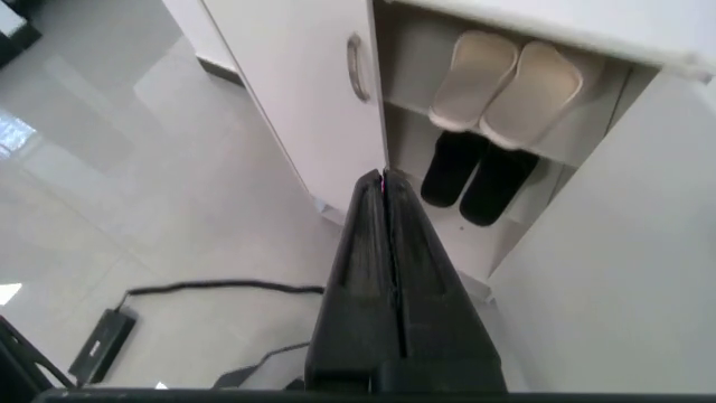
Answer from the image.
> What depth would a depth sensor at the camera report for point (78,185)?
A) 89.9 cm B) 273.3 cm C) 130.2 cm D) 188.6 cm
C
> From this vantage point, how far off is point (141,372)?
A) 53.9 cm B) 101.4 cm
B
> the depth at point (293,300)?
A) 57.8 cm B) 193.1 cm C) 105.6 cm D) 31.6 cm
C
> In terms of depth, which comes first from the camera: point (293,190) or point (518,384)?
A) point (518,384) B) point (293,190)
A
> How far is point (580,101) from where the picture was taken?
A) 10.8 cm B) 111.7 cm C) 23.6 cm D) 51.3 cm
D
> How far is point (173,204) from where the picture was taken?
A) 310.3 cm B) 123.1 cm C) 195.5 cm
B
